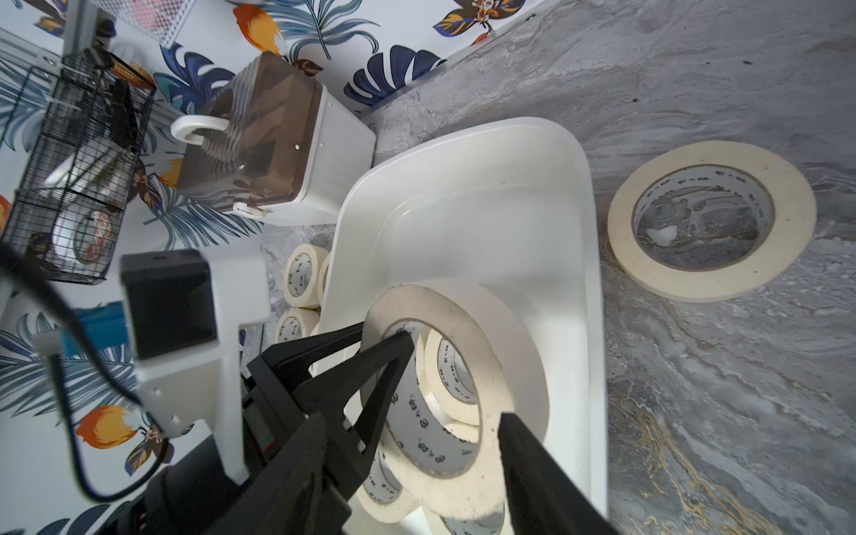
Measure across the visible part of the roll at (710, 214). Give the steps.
Actual span ≈ 11.8 cm
Opposite edges: (691, 144), (732, 296)
Span in the image = √((732 - 691)² + (296 - 144)²) = 157 px
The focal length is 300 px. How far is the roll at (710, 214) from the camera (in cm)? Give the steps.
Depth = focal length × actual span / span in the image = 300 × 11.8 / 157 = 22.5 cm
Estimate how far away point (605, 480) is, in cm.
19.4
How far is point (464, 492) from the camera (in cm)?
15.4
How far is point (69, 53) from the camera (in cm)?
50.7
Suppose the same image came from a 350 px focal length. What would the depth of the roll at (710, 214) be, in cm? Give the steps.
Depth = focal length × actual span / span in the image = 350 × 11.8 / 157 = 26.3 cm
